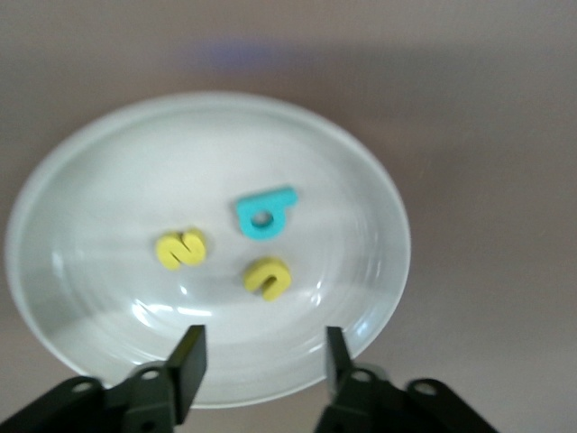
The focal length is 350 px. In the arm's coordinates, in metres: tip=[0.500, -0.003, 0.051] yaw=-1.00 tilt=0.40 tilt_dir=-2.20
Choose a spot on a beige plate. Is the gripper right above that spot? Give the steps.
Beige plate: at (82, 180)
Going straight down, the gripper lands at: (259, 285)
Error right in the image ≈ -0.074 m
Error up in the image ≈ 0.073 m
Image right, in the arm's axes = (cos(yaw), sin(yaw)) = (cos(-1.00), sin(-1.00)) = (0.540, -0.841)
Image up, in the arm's axes = (-sin(yaw), cos(yaw)) = (0.841, 0.540)
Move = error right × image right + error up × image up = -0.074 × (0.540, -0.841) + 0.073 × (0.841, 0.540) = (0.021, 0.102) m
New position = tip + move = (0.500, -0.003) + (0.021, 0.102) = (0.521, 0.099) m
Length of the move = √(0.021² + 0.102²) = 0.104 m
Lined up (within 0.02 m)? 0.104 ≥ 0.02, so no
